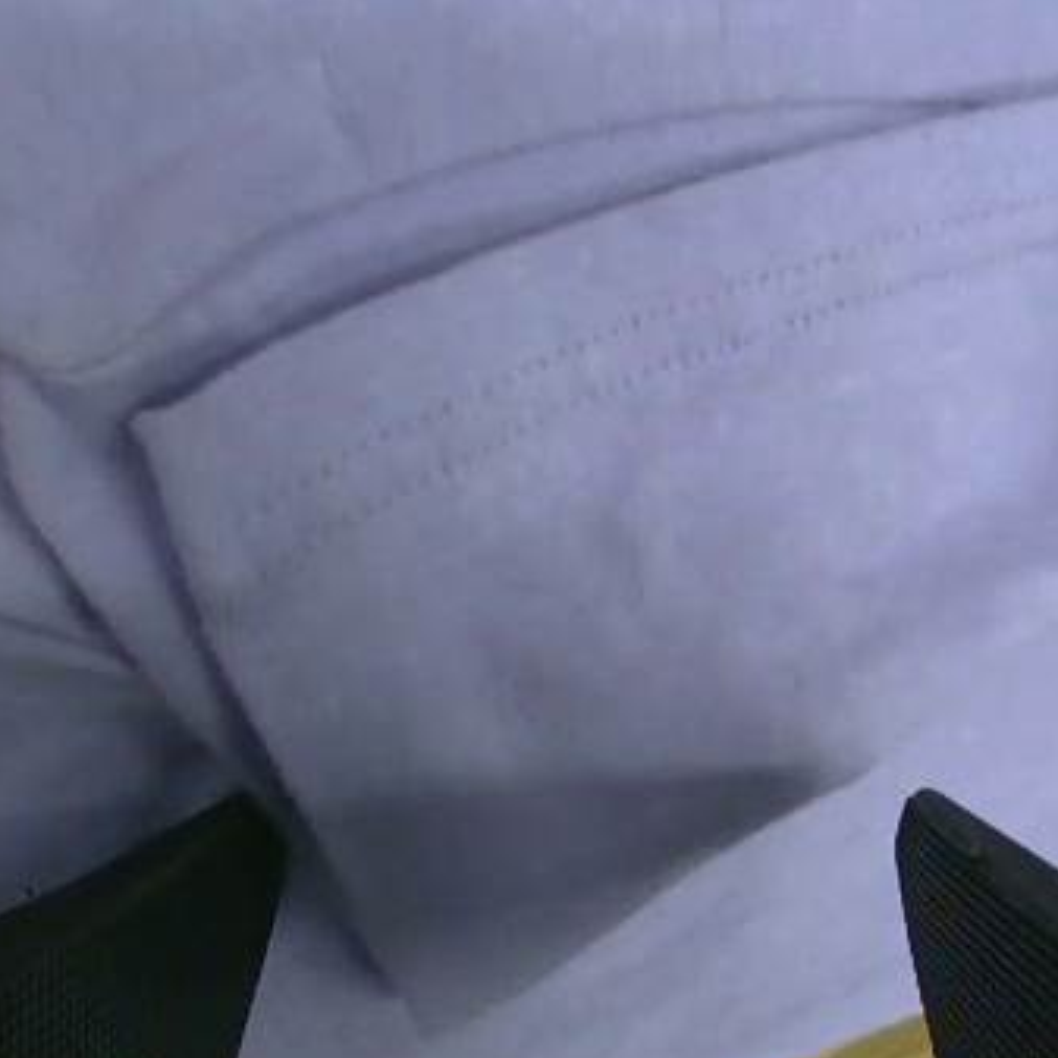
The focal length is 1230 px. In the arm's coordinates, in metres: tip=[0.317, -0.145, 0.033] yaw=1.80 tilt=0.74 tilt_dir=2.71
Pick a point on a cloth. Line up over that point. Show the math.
Cloth: pixel (525, 459)
Going straight down, the gripper lands at: (561, 806)
Offset right in the picture: about -0.003 m
Offset up in the picture: about 0.043 m
Picture right, in the arm's axes = (cos(yaw), sin(yaw)) = (cos(1.80), sin(1.80)) = (-0.227, 0.974)
Picture up, in the arm's axes = (-sin(yaw), cos(yaw)) = (-0.974, -0.227)
Move = offset right * picture right + offset up * picture up = -0.003 * (-0.227, 0.974) + 0.043 * (-0.974, -0.227) = (-0.041, -0.013) m
Target = tip + move = (0.317, -0.145) + (-0.041, -0.013) = (0.276, -0.158) m
Distance to move = sqrt((-0.041)^2 + (-0.013)^2) = 0.043 m
Lined up before moving (within 0.02 m)? 0.043 >= 0.02, so no
